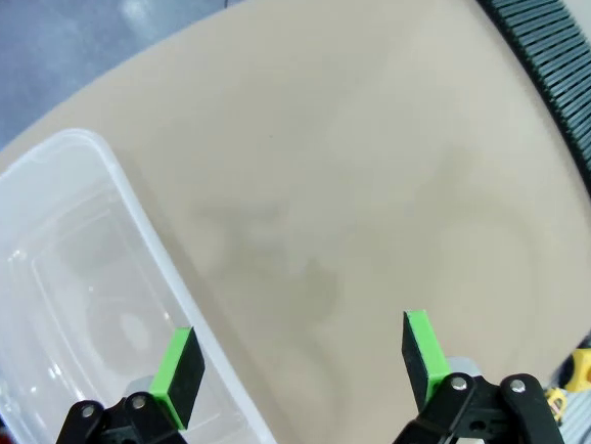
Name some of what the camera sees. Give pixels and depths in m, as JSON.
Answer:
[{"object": "box", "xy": [58, 299], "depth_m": 0.327}]

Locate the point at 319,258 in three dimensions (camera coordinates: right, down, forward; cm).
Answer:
(2.4, 3.5, 36.1)

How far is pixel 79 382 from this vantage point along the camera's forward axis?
321 millimetres

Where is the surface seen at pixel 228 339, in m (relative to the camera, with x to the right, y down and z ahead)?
(-0.065, 0.114, 0.344)

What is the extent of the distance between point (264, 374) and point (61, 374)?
22.2 cm

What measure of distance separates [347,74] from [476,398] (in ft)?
1.183

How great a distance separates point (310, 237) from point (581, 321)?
1.317 ft

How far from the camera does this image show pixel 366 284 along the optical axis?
0.364 m

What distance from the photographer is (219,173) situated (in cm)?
35.9

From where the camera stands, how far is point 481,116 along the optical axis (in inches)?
15.58

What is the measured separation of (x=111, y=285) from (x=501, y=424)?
0.349 m

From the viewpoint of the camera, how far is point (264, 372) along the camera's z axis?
1.132 feet

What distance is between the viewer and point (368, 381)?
1.166 feet

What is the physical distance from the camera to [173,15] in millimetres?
1294

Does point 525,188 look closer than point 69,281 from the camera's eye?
No

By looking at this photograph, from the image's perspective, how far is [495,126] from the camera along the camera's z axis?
1.301 ft

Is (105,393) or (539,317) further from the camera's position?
(539,317)

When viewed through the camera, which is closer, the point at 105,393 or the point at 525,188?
the point at 105,393
